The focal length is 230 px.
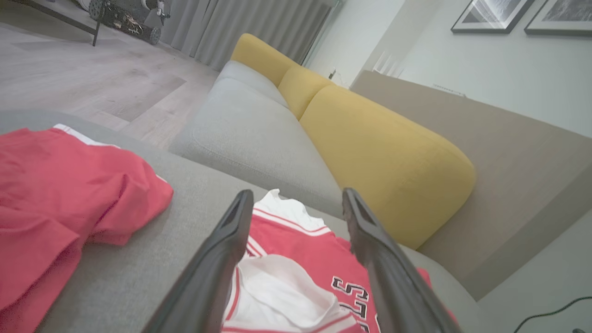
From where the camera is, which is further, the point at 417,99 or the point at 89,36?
the point at 89,36

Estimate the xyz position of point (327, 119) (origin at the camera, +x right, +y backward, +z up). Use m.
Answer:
(0.174, -1.262, 0.321)

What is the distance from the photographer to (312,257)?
33.4cm

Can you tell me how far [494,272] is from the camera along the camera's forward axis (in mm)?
743

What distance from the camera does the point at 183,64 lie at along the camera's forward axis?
2.576 metres

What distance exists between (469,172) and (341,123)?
58.1 centimetres

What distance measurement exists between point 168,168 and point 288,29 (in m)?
3.579

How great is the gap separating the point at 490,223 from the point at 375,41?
5.304 feet

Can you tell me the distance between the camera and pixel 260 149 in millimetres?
670

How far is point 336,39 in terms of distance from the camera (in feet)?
8.362

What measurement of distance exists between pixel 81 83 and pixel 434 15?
2375 millimetres

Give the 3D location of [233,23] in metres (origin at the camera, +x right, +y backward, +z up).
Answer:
(-0.872, -3.067, 2.120)

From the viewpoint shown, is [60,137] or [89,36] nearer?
[60,137]

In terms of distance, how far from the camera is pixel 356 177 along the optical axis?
856mm

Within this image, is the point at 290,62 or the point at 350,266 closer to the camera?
the point at 350,266

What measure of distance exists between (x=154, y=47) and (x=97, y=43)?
0.937 m

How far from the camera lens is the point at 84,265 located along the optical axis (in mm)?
183

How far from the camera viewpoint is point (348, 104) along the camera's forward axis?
1148 millimetres

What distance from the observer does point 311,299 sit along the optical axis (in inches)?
9.95

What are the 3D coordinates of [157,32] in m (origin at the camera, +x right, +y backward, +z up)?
(-1.639, -2.576, 1.696)

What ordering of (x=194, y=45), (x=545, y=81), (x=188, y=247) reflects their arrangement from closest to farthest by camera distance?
(x=188, y=247) < (x=545, y=81) < (x=194, y=45)

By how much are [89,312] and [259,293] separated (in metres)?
0.139

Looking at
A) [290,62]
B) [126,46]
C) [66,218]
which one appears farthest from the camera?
[290,62]
